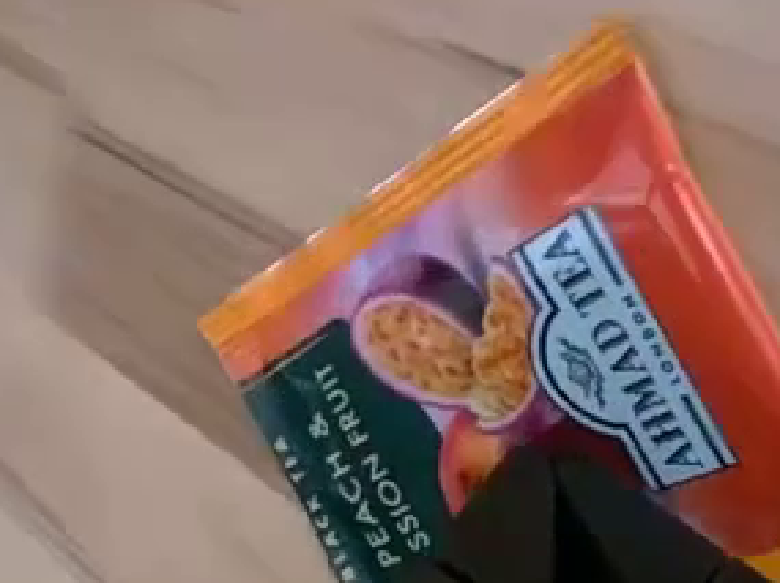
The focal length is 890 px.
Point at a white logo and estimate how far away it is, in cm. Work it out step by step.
Pixel: (614, 379)
Edge pixels: (533, 237), (673, 485)
Span in the image = √((673 - 533)² + (485 - 237)²) = 285 px
True span ≈ 3.3 cm
Depth = focal length × true span / span in the image = 890 × 3.3 / 285 = 10.3 cm
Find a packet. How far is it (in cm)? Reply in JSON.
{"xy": [524, 307], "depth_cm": 10.7}
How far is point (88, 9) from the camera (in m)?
0.137
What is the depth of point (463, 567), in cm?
7.1
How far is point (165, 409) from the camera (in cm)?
15.2
